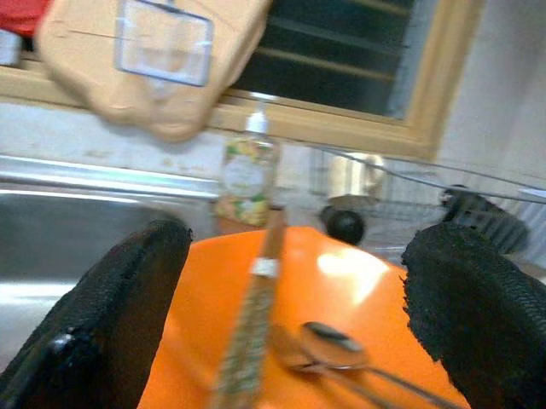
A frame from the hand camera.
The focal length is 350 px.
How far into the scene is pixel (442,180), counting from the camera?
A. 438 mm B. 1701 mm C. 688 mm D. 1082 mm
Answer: C
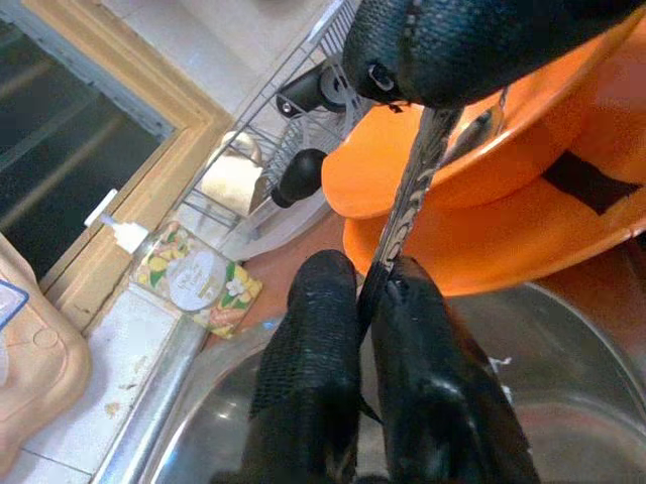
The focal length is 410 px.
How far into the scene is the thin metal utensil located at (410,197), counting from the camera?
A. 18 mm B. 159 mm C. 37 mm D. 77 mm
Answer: D
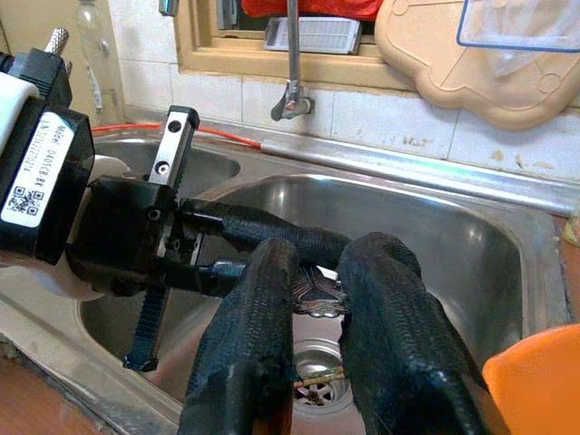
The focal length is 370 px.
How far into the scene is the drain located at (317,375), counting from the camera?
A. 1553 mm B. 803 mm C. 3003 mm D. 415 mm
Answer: D
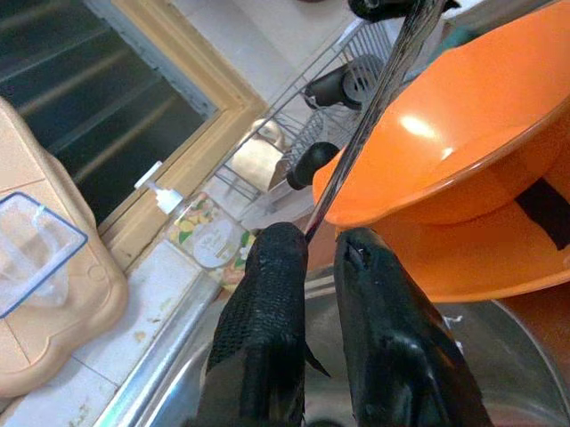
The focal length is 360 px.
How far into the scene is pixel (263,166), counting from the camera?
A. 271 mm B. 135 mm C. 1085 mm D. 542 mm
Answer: D
